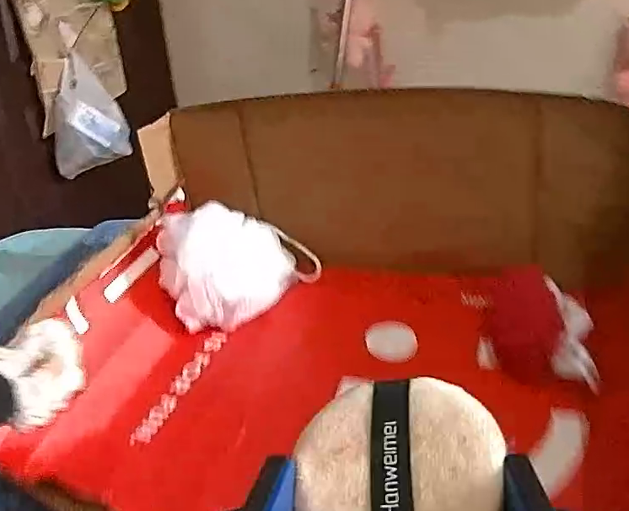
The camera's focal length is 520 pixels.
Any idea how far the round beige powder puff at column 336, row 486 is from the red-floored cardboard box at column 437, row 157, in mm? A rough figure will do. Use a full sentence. distance from the round beige powder puff at column 336, row 486 to the red-floored cardboard box at column 437, row 157 is roughly 254 millimeters
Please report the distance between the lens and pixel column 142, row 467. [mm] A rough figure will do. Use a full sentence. The camera's distance to pixel column 142, row 467 comes out to 255 millimeters.
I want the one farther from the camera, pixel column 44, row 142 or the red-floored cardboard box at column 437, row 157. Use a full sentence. Of pixel column 44, row 142 and the red-floored cardboard box at column 437, row 157, the more distant from the viewpoint is pixel column 44, row 142.
